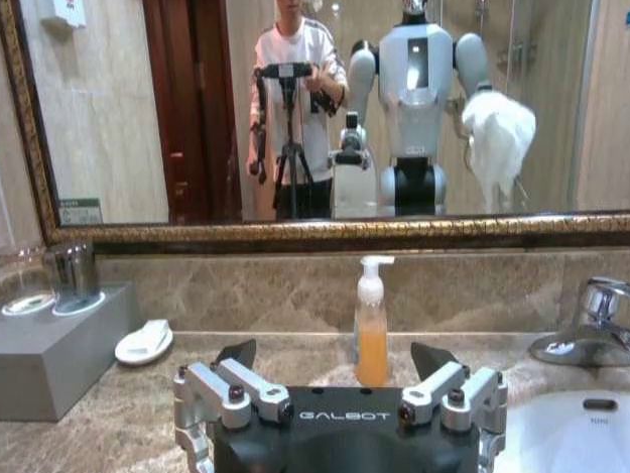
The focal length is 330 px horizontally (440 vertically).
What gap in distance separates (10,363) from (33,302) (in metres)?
0.17

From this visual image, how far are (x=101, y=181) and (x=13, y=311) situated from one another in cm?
39.3

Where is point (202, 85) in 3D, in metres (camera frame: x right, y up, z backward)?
(-0.616, 0.617, -1.785)

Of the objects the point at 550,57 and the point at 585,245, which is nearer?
the point at 585,245

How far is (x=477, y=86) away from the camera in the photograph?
1.14 meters

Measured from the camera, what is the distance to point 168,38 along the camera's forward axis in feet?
5.66

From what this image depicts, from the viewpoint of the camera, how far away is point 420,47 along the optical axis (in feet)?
3.79

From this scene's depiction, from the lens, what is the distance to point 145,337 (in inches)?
23.26

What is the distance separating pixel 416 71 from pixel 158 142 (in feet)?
3.01

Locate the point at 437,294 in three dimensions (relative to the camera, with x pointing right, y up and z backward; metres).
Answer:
(0.224, -0.080, -0.592)

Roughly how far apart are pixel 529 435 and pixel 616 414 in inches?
5.95

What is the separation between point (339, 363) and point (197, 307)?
0.954ft

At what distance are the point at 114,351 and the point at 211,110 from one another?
141.4 centimetres

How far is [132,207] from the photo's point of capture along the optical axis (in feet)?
3.35

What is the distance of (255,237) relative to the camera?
602 millimetres

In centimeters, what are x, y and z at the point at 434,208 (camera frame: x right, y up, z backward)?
(43.2, 7.6, -117.7)

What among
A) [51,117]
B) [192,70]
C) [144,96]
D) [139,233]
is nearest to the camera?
[139,233]

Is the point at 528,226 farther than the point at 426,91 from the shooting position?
No

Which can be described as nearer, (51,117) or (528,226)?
(528,226)

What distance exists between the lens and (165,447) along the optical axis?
1.392ft

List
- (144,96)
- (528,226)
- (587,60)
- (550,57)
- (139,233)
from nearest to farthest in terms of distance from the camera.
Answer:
(528,226), (139,233), (144,96), (587,60), (550,57)

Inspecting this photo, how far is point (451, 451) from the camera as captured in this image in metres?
0.11

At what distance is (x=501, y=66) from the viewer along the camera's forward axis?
248.3cm
